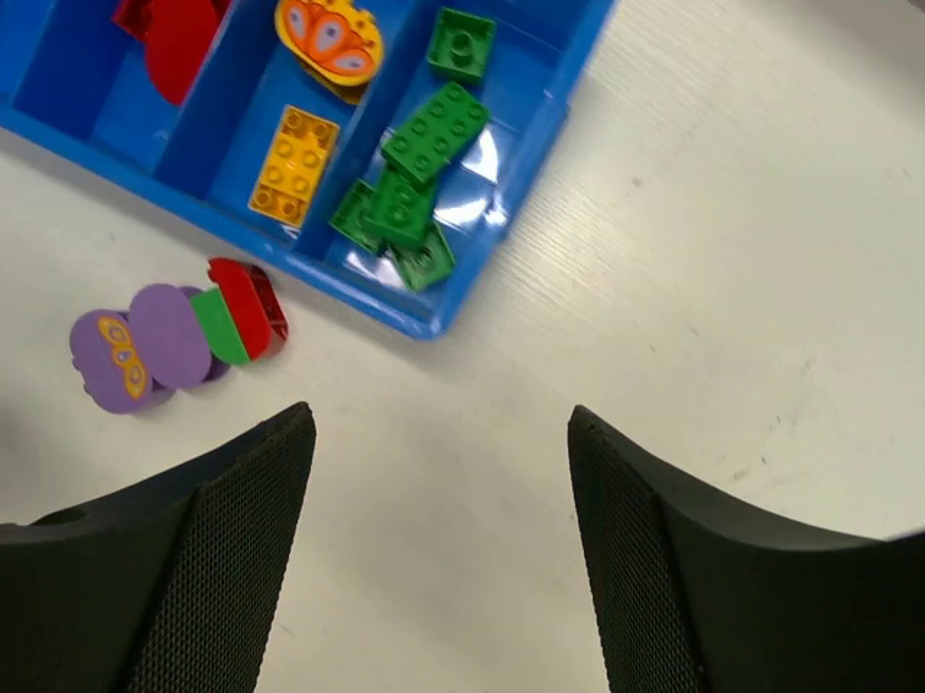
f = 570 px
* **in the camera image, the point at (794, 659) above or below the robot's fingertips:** below
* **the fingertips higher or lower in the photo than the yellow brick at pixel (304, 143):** lower
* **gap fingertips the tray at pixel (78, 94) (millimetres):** 322
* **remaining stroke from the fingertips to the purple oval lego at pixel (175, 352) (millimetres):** 124
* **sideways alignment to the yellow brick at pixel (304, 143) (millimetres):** left by 86
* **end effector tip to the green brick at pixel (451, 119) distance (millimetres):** 230
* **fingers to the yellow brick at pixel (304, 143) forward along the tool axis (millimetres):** 215
